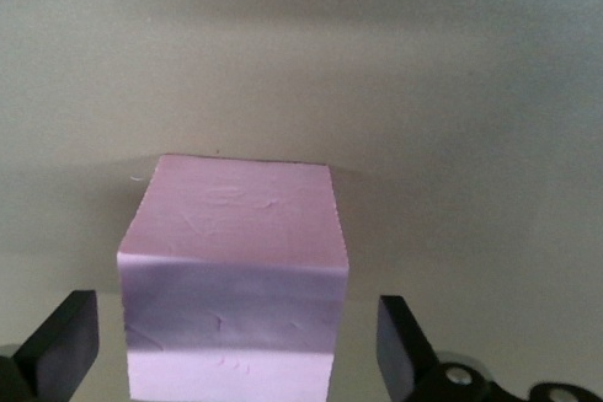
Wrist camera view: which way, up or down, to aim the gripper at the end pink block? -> up
